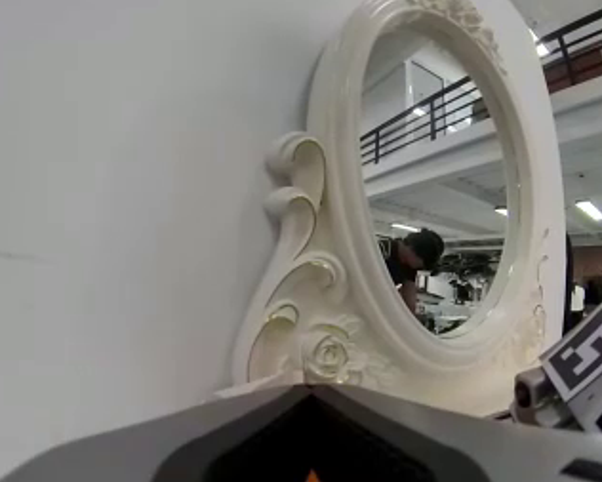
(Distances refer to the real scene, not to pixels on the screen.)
**How much distance lies between the spot at x=227, y=353 and the spot at x=271, y=31, point to point?**
0.363 meters.

**How much distance lies between the spot at x=341, y=176 and the spot at x=545, y=362, point to point?**
0.250 meters.

**How much distance lies between the spot at x=319, y=160 and the spot at x=225, y=383, point to point?**
0.250 meters.

